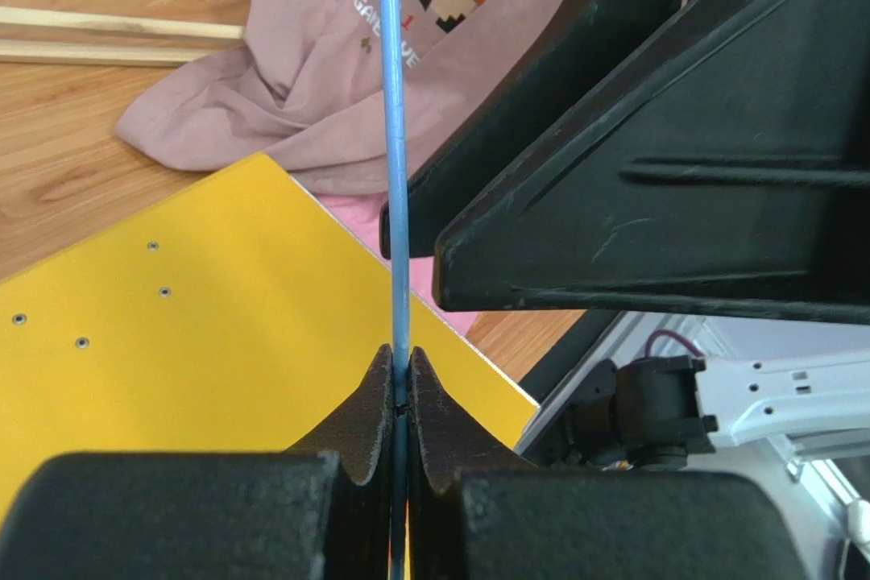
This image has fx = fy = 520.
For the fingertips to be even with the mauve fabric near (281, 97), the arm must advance 35.6 cm.
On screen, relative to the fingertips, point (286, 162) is higher.
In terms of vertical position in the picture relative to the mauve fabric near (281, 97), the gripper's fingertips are further down.
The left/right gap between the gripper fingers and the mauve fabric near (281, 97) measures 11.4 cm left.
